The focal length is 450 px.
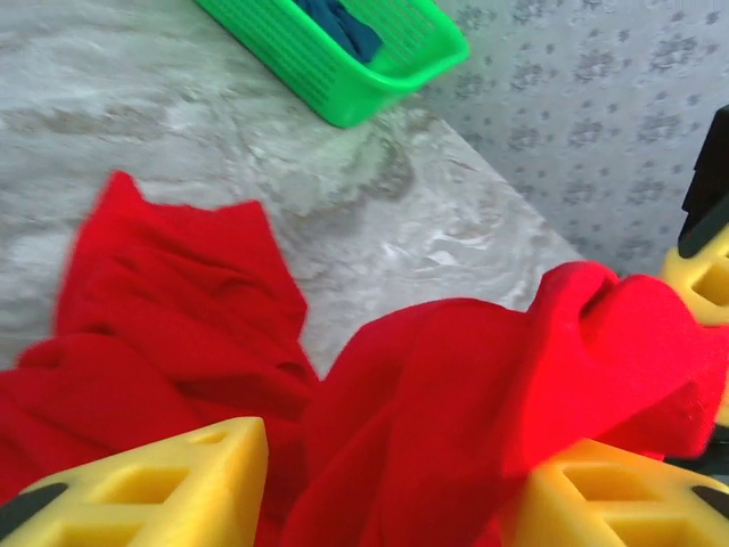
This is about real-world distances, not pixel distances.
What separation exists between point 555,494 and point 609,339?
35mm

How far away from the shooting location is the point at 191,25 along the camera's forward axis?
0.49 m

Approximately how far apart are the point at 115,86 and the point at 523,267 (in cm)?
47.1

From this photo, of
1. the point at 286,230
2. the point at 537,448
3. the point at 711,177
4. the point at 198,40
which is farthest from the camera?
the point at 198,40

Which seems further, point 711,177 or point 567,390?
point 711,177

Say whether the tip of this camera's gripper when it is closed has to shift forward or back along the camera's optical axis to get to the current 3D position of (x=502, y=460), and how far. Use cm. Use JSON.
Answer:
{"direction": "back", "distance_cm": 2.0}

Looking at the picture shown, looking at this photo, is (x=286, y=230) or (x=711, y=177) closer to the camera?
(x=711, y=177)

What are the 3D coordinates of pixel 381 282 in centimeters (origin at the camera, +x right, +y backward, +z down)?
(1.0, -42.4, 0.7)

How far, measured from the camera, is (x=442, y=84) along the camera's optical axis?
696 mm

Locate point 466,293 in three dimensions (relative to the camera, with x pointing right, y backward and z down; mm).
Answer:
(102, -474, 20)

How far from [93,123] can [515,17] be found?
534 mm

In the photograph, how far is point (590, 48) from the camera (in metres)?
0.57

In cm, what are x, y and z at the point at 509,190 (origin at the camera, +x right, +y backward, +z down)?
(19.8, -63.1, -11.8)

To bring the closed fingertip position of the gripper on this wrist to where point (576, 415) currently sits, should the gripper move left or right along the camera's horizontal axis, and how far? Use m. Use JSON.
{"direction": "right", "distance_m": 0.034}

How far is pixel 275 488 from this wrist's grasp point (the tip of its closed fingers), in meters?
0.20

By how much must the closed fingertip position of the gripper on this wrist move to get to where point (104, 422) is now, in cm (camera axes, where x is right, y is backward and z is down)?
(-13.0, -12.0, 3.6)

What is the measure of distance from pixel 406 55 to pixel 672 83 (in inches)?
13.38

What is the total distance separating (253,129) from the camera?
1.476 feet

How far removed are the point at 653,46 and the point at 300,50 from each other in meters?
0.42

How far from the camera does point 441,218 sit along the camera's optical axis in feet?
1.71

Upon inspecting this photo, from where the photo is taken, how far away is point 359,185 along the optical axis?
482 mm

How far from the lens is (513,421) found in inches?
2.89

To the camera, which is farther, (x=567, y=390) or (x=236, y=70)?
(x=236, y=70)

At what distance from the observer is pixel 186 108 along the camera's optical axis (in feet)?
1.38

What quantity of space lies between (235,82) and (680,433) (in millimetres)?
494

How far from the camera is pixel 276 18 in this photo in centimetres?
44.9

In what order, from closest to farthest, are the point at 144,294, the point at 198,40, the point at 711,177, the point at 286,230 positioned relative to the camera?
the point at 711,177 < the point at 144,294 < the point at 286,230 < the point at 198,40
